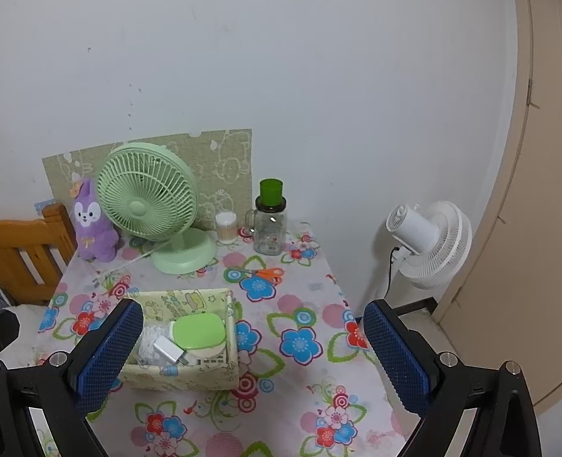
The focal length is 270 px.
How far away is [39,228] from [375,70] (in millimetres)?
1067

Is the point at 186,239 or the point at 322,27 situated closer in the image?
the point at 322,27

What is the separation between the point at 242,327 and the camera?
0.492 metres

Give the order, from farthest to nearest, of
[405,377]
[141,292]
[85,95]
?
1. [85,95]
2. [141,292]
3. [405,377]

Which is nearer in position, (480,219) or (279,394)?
(279,394)

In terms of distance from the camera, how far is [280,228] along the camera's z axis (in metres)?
0.631

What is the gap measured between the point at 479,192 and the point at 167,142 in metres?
1.237

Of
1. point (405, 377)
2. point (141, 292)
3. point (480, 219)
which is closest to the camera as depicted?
point (405, 377)

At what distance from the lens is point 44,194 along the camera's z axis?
0.553 meters

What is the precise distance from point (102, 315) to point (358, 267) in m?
0.878

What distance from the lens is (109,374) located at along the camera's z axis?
0.065 meters

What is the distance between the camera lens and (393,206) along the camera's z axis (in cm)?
87.5

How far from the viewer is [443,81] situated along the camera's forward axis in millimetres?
638

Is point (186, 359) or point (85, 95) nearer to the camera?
point (186, 359)

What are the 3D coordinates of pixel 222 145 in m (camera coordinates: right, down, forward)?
(-0.143, -0.206, 0.633)

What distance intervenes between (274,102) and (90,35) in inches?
19.32

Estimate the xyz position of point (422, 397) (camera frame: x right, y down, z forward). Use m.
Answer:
(0.043, 0.050, 0.060)

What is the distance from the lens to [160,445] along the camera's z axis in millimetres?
278

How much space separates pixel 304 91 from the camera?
59.7cm

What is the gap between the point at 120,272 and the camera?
581 mm

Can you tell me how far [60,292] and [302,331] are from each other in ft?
1.956

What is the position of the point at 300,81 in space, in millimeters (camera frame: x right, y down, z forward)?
(55, -355, 581)

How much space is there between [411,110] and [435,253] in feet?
1.402
